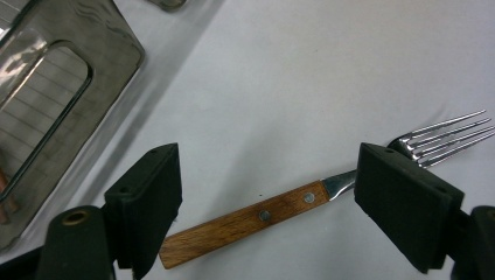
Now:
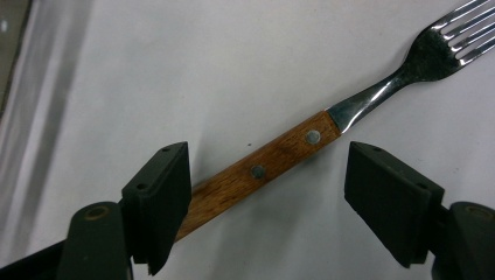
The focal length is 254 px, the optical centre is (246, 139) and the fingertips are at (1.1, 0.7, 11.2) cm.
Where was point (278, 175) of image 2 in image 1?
[279, 221]
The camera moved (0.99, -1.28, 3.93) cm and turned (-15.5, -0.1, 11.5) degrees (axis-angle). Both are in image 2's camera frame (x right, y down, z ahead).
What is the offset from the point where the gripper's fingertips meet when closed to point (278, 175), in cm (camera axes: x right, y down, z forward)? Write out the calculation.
Match in image 1: (279, 221)
Lens distortion: small
With the camera's turn undone = (279, 221) rotated by (15.5, 0.1, -11.5) degrees = (286, 142)
Shift in y = 142 − 175 = -33 px
Pixels from centre = 142 − 139 = 3 px
Depth = (focal length × move down − pixels from centre × move ahead) ÷ shift = (254 × (-1.28) − 3 × 3.93) ÷ (-33) = (-325.12 − 11.79) ÷ (-33) = -336.91 ÷ (-33) = 10.2 cm
Right of the camera = (x − centre x) × depth ÷ focal length = (278 − 246) × 10.2 ÷ 254 = 1.3 cm
Down from the camera = (y − centre y) × depth ÷ focal length = (175 − 139) × 10.2 ÷ 254 = 1.4 cm
From the fingertips = (right, down, depth) − fingertips = (1.3, 1.4, 10.2) − (1.1, 0.7, 11.2) = (0.2, 0.7, -1.0) cm
Would the fingertips close on that exact spot? yes
